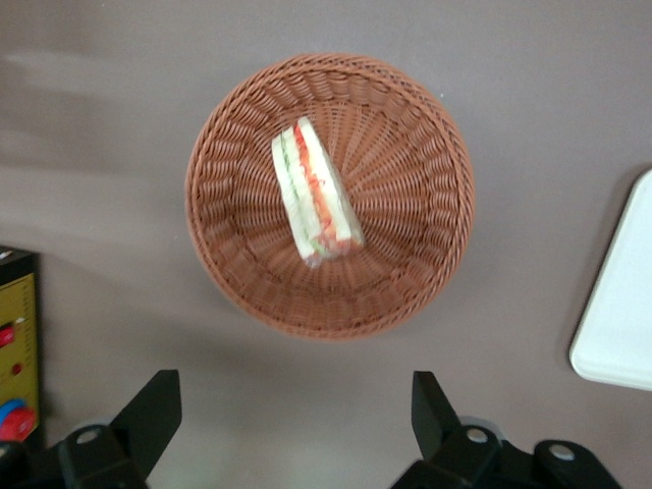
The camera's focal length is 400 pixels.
- Say the depth of pixel x=444, y=418. Measure in cm. Roughly is fine.
- Approximately 11 cm
- Say the depth of pixel x=169, y=300. Measure in cm. Roughly is fine.
- Approximately 50 cm
- Say the depth of pixel x=597, y=73. Measure in cm. Roughly is fine.
- Approximately 40 cm
- Say the depth of pixel x=386, y=413. Measure in cm. Roughly is fine.
- Approximately 53 cm
- Say the depth of pixel x=35, y=100. Measure in cm. Roughly is fine.
- Approximately 44 cm
